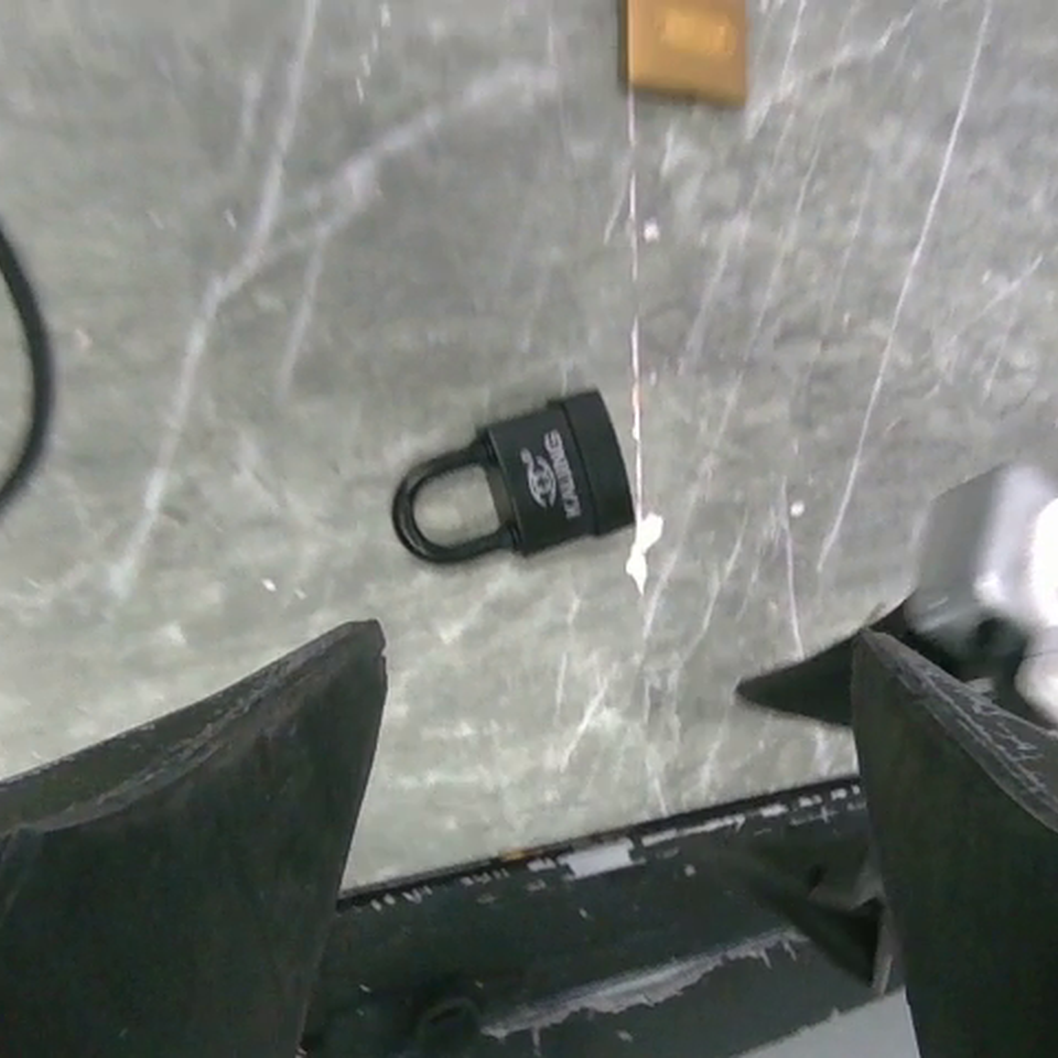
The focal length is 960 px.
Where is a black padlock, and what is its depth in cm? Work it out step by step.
Position in the image: (549, 457)
Endpoints: (487, 428), (529, 553)
Apparent span = sqrt((529 - 487)**2 + (553 - 428)**2) = 132 px
True span ~ 4.9 cm
Distance = focal length * true span / apparent span = 960 * 4.9 / 132 = 35.6 cm
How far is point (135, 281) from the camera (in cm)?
31.0
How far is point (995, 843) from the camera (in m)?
0.09
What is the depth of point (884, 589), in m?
0.48
